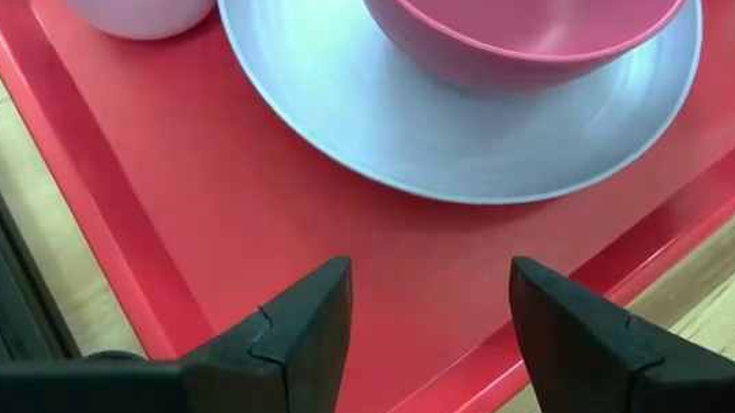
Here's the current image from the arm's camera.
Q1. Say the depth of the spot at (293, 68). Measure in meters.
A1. 0.22

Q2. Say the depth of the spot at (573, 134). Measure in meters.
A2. 0.22

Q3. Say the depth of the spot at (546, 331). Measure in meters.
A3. 0.08

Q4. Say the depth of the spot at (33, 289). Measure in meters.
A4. 0.21

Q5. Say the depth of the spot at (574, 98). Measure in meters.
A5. 0.23

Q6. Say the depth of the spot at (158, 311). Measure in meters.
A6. 0.19

